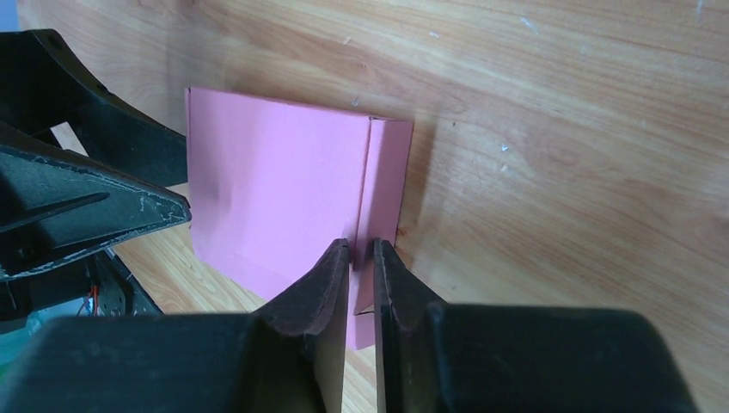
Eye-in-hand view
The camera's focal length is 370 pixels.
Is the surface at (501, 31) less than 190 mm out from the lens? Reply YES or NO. YES
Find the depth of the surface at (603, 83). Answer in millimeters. It's 108 mm away.
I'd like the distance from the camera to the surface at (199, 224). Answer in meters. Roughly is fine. Maybe 0.21 m.
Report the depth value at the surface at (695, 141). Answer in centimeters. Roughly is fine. Approximately 10 cm.
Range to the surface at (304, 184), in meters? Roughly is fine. Around 0.16 m.
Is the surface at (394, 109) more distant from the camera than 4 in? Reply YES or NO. YES
